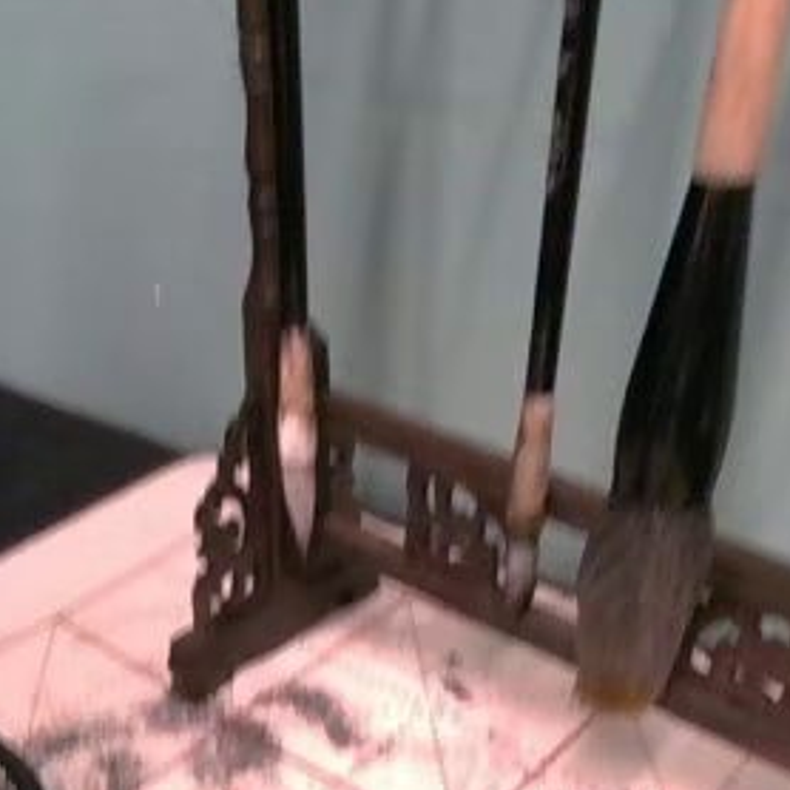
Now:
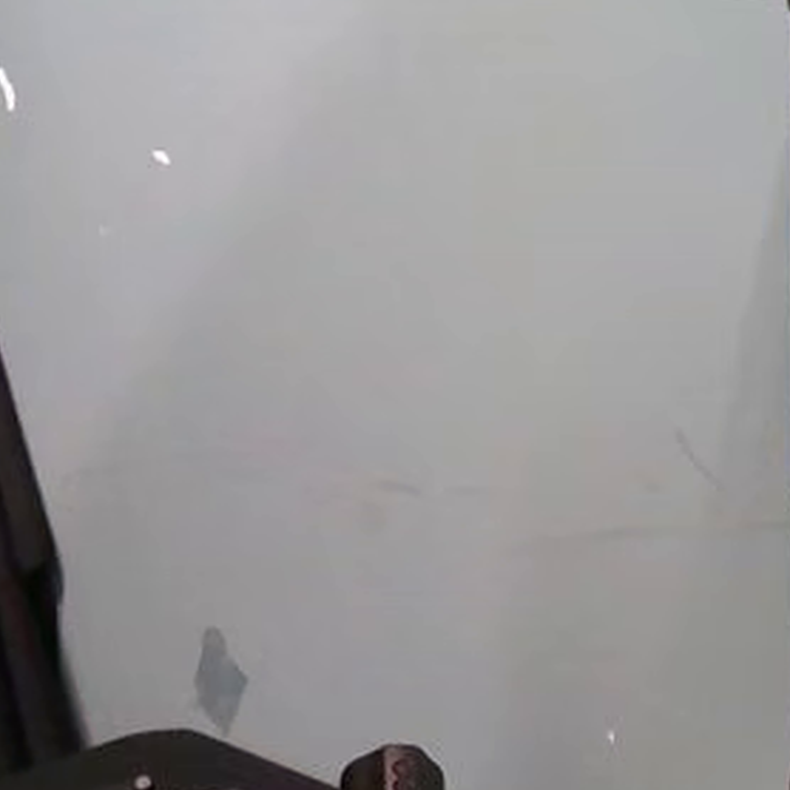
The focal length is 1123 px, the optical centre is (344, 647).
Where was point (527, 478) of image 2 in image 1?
[69, 17]
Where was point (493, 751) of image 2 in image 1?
[54, 308]
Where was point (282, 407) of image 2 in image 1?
out of view
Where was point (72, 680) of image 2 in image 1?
out of view
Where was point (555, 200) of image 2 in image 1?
out of view
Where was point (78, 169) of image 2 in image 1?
out of view
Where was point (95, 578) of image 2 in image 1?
out of view
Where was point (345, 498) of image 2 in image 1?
out of view
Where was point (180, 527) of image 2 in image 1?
out of view
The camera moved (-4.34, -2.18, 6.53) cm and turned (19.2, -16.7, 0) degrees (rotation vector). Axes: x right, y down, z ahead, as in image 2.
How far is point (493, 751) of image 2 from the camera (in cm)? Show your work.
Match in image 1: (54, 308)
Lens distortion: small
Without the rotation = (54, 308) rotated by (-19.2, 16.7, 0) degrees = (395, 701)
Disparity in x = 395 - 493 = -98 px
Pixels from centre = 395 - 344 = 51 px
Depth = (focal length * move right - pixels from centre * move ahead) / disparity = (1123 * (-4.34) - 51 * 6.53) / (-98) = (-4873.82 - 333.03) / (-98) = -5206.85 / (-98) = 53.1 cm
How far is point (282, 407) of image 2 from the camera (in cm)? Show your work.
Match in image 1: out of view, so can't triangulate
Estimated depth: about 58.9 cm
